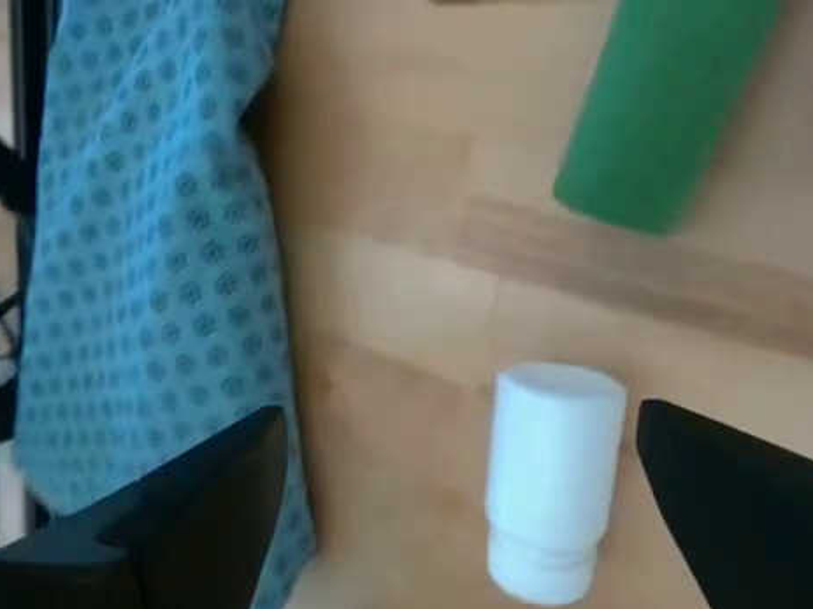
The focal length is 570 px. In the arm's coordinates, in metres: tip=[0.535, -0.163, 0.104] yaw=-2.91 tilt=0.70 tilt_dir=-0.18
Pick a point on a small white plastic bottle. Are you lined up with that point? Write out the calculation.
Small white plastic bottle: at (552, 474)
Spot straight below the gripper: (614, 360)
Error right in the image ~ -0.006 m
Error up in the image ~ -0.028 m
Image right, in the arm's axes = (cos(yaw), sin(yaw)) = (cos(-2.91), sin(-2.91)) = (-0.973, -0.230)
Image up, in the arm's axes = (-sin(yaw), cos(yaw)) = (0.230, -0.973)
Move = error right * image right + error up * image up = -0.006 * (-0.973, -0.230) + (-0.028) * (0.230, -0.973) = (-0.001, 0.029) m
Goal = tip + move = (0.535, -0.163) + (-0.001, 0.029) = (0.534, -0.134) m
Length of the move = sqrt((-0.001)**2 + 0.029**2) = 0.029 m
Lined up (within 0.02 m)? 0.029 >= 0.02, so no
